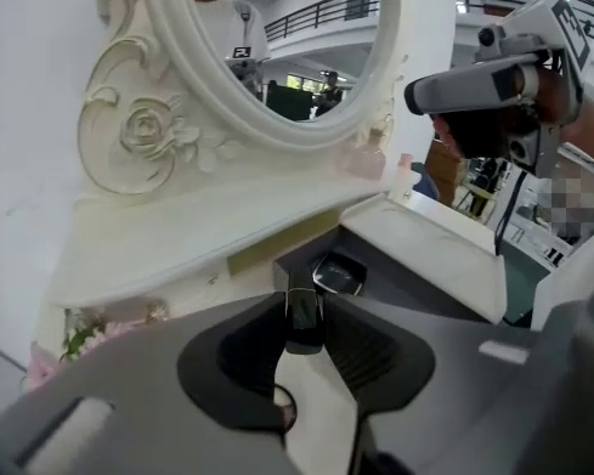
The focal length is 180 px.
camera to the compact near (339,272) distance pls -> ~0.256 m.
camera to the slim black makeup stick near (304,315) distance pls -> ~0.102 m.
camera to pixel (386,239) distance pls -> ~0.234 m.
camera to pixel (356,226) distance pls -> ~0.251 m.
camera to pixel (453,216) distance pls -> ~0.447 m.
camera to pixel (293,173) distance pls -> ~0.332 m.
